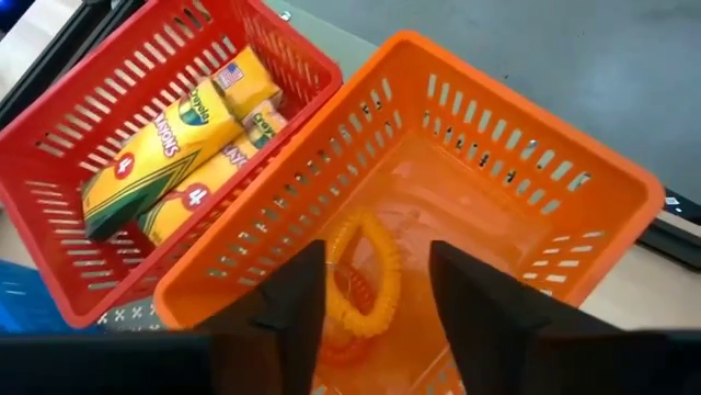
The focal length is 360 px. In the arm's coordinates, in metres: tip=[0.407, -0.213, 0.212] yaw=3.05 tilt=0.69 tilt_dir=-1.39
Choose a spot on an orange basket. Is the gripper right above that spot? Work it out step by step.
Orange basket: pixel (439, 219)
Where the gripper would land: (400, 272)
Gap right in the image: about 0.020 m
Gap up in the image: about 0.027 m
Image right, in the arm's axes = (cos(yaw), sin(yaw)) = (cos(3.05), sin(3.05)) = (-0.996, 0.091)
Image up, in the arm's axes = (-sin(yaw), cos(yaw)) = (-0.091, -0.996)
Move = gap right * image right + gap up * image up = 0.020 * (-0.996, 0.091) + 0.027 * (-0.091, -0.996) = (-0.022, -0.025) m
New position = tip + move = (0.407, -0.213) + (-0.022, -0.025) = (0.385, -0.238) m
Distance to move = sqrt((-0.022)^2 + (-0.025)^2) = 0.033 m
Lined up (within 0.02 m)? 0.033 >= 0.02, so no
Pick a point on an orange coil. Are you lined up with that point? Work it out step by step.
Orange coil: pixel (362, 273)
Where the gripper would land: (400, 272)
Gap right in the image: about -0.020 m
Gap up in the image: about 0.000 m
Image right, in the arm's axes = (cos(yaw), sin(yaw)) = (cos(3.05), sin(3.05)) = (-0.996, 0.091)
Image up, in the arm's axes = (-sin(yaw), cos(yaw)) = (-0.091, -0.996)
Move = gap right * image right + gap up * image up = -0.020 * (-0.996, 0.091) + 0.000 * (-0.091, -0.996) = (0.020, -0.002) m
New position = tip + move = (0.407, -0.213) + (0.020, -0.002) = (0.427, -0.215) m
Distance to move = sqrt(0.020^2 + (-0.002)^2) = 0.02010 m
Lined up (within 0.02 m)? 0.02010 >= 0.02, so no
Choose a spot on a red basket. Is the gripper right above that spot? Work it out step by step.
Red basket: pixel (118, 83)
Where the gripper would land: (400, 272)
Gap right in the image: about -0.147 m
Gap up in the image: about 0.101 m
Image right, in the arm's axes = (cos(yaw), sin(yaw)) = (cos(3.05), sin(3.05)) = (-0.996, 0.091)
Image up, in the arm's axes = (-sin(yaw), cos(yaw)) = (-0.091, -0.996)
Move = gap right * image right + gap up * image up = -0.147 * (-0.996, 0.091) + 0.101 * (-0.091, -0.996) = (0.137, -0.114) m
New position = tip + move = (0.407, -0.213) + (0.137, -0.114) = (0.544, -0.327) m
Distance to move = sqrt(0.137^2 + (-0.114)^2) = 0.178 m
Lined up (within 0.02 m)? 0.178 >= 0.02, so no
